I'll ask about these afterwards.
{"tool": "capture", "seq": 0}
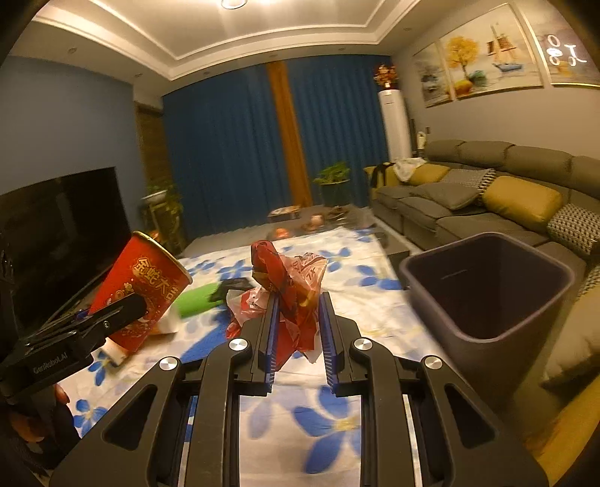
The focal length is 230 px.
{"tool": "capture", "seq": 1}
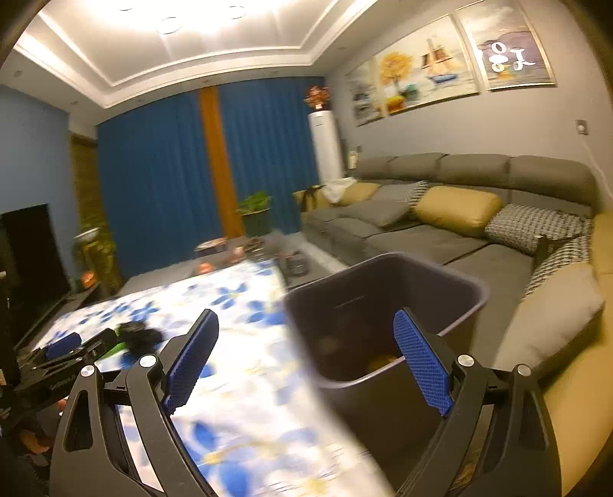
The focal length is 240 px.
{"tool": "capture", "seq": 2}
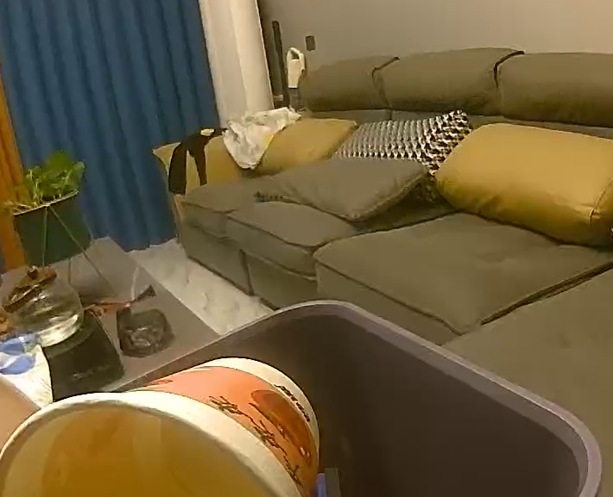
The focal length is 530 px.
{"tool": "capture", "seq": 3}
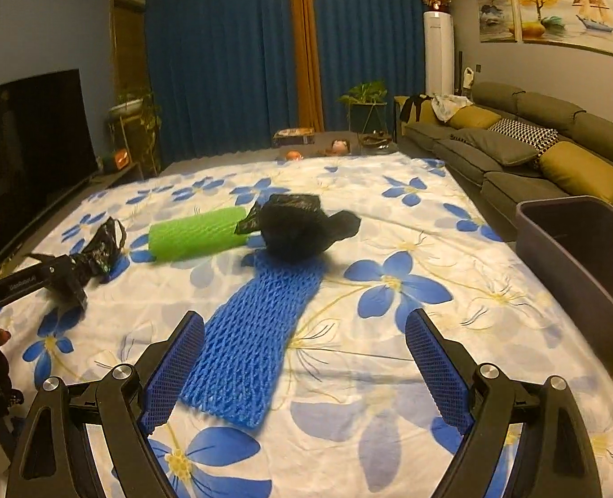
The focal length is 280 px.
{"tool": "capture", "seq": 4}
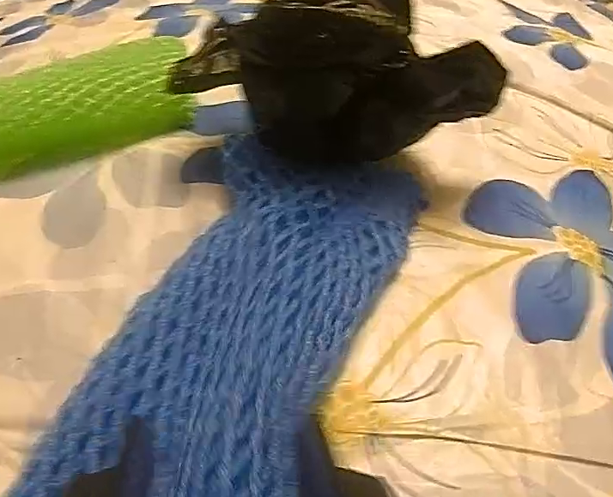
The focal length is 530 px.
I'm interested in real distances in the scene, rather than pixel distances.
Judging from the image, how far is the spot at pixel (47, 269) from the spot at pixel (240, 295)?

The distance is about 0.07 m.

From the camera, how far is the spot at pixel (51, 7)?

It's roughly 0.38 m from the lens.

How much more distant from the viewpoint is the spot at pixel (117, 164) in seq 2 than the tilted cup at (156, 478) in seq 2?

Estimated 3.00 m.

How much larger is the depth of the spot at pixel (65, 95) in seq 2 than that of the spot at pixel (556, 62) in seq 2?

I'd say 1.34 m.

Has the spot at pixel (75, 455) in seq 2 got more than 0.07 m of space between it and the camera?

yes

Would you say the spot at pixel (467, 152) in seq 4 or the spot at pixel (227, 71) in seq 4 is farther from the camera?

The spot at pixel (467, 152) in seq 4.

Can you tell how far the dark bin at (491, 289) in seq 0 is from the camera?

Approximately 0.34 m.

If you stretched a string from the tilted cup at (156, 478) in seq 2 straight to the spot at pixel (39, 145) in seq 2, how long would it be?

It comes to 3.22 m.

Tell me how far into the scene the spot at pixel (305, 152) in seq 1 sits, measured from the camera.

Close to 3.31 m.

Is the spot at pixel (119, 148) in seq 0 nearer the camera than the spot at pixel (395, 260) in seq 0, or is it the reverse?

The spot at pixel (395, 260) in seq 0 is closer to the camera.

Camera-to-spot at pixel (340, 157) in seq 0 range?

That's 3.14 m.

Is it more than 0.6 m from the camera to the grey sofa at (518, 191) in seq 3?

yes

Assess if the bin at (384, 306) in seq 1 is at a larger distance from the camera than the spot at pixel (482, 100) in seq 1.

no

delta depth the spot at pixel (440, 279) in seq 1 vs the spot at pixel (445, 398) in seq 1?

The spot at pixel (440, 279) in seq 1 sits 0.25 m further back.

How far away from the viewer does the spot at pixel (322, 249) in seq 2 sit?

It's 1.51 m away.

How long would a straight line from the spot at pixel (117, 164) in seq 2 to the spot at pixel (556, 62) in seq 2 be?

It's about 2.51 m.

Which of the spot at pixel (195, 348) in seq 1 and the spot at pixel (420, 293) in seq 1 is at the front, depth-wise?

The closer one is the spot at pixel (195, 348) in seq 1.

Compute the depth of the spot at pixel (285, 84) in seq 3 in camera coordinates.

Roughly 2.71 m.

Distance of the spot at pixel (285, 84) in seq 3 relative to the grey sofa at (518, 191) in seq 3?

Somewhere around 2.61 m.

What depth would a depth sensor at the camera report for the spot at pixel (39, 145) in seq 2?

About 2.87 m.

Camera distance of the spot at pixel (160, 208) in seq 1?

Roughly 2.82 m.

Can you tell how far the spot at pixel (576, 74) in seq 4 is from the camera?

Around 0.28 m.

